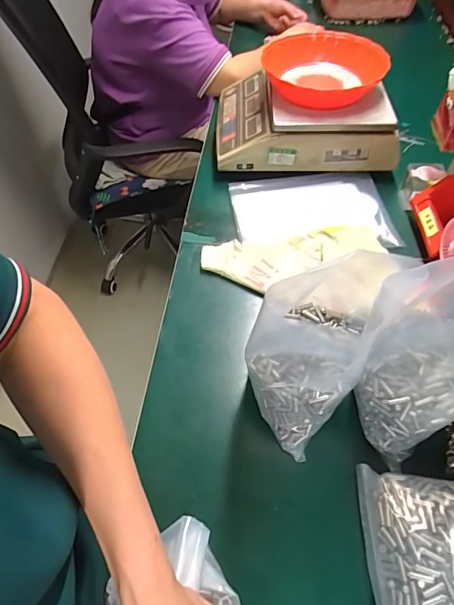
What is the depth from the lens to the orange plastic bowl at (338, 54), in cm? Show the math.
Edges: (266, 75), (390, 57)
True size across the view ~ 22.2 cm
Size in the image = sqrt((390 - 266)**2 + (75 - 57)**2) = 125 px
Focal length ~ 390 px
Depth = focal length * true size / size in the image = 390 * 22.2 / 125 = 69.3 cm
